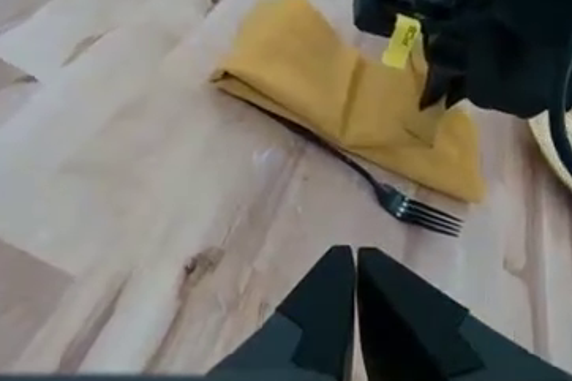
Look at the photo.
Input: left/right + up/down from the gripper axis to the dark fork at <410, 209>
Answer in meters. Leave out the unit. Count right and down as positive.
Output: 0.068, 0.100
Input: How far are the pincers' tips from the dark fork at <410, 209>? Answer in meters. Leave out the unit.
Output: 0.290
